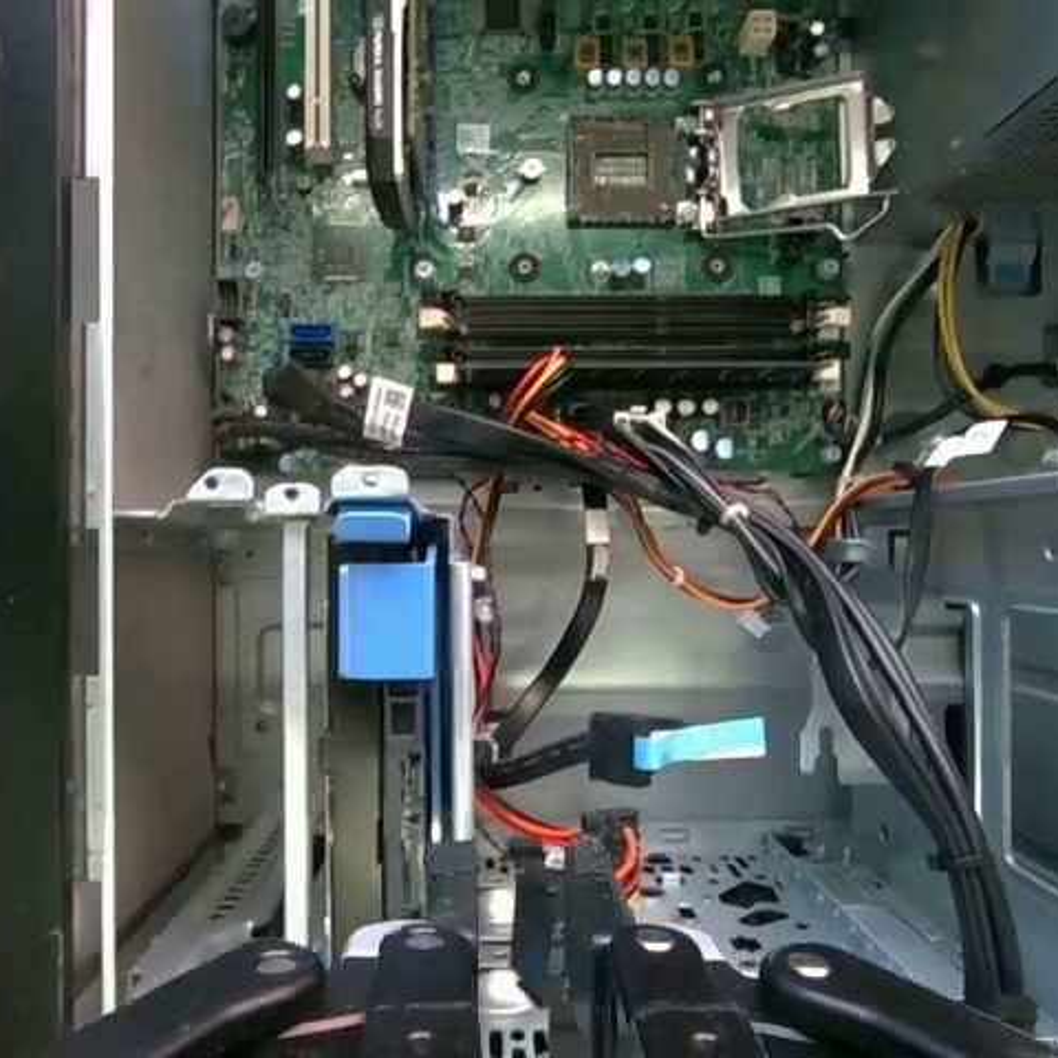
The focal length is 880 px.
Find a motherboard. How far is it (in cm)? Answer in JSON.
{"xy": [468, 188], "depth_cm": 33.9}
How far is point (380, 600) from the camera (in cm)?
19.9
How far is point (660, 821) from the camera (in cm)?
35.2
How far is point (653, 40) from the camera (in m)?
0.339
